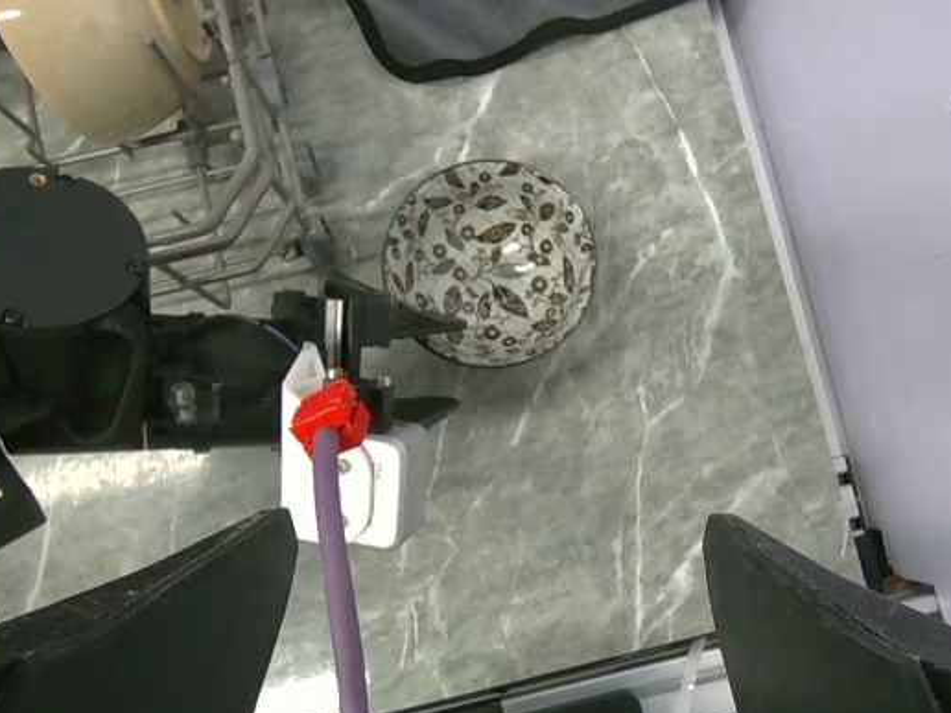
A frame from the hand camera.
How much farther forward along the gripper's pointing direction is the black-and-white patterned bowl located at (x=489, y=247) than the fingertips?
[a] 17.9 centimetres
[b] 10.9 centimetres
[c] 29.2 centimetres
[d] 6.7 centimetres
c
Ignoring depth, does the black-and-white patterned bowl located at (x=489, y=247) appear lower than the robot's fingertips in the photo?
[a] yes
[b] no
b
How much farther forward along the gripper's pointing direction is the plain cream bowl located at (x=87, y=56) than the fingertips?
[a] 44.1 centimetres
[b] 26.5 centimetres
b
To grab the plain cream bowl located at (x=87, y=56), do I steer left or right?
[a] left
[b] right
a
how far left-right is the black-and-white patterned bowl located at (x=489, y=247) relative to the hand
1.6 centimetres left
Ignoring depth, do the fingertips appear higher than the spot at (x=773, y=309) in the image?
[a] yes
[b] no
b
